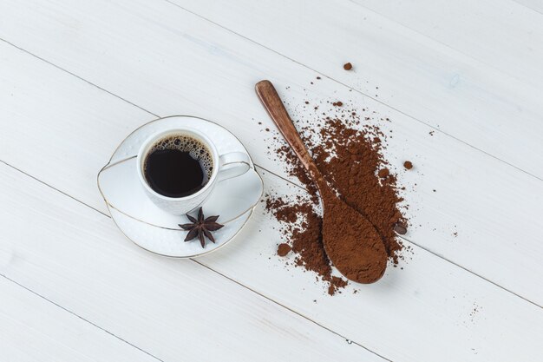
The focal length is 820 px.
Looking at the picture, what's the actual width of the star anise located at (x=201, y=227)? My estimate is 3.3 cm.
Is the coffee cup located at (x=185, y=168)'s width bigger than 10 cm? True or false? false
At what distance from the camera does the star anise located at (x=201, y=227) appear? Roughly 66.9 cm from the viewpoint.
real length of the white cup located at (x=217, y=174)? Somewhere around 8.7 cm.
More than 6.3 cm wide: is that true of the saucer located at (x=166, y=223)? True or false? true
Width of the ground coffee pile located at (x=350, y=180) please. Somewhere near 11.4 cm.
